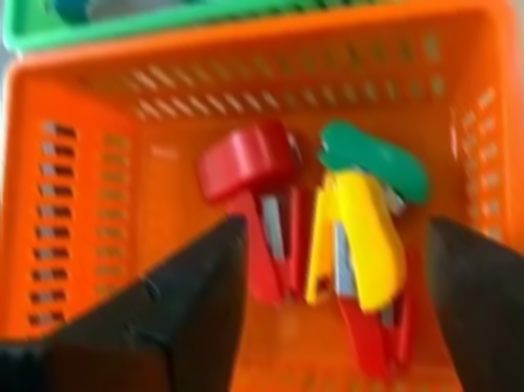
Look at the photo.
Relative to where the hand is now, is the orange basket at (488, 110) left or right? Right, as far as I can tell.
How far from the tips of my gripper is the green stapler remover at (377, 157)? It measures 55mm.
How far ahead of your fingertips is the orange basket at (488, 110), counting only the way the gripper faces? The orange basket at (488, 110) is 27mm ahead.
